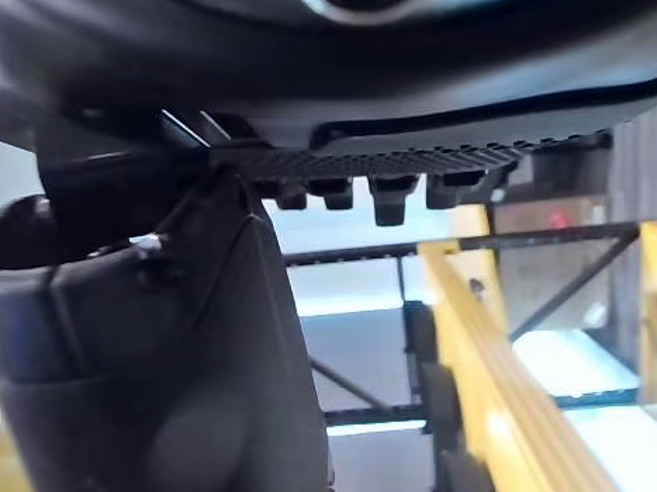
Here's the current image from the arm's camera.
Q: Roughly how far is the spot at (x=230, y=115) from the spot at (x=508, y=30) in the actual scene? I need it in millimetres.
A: 37mm
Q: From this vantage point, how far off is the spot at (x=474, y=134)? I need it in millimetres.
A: 70mm
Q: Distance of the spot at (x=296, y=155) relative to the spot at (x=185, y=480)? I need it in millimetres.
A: 54mm
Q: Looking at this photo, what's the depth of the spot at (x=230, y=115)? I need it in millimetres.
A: 61mm
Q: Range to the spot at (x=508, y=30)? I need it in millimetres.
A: 50mm
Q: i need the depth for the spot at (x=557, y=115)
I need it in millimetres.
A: 65mm
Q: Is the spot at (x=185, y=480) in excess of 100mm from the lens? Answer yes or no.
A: No
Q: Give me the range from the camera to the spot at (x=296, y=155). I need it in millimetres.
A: 74mm
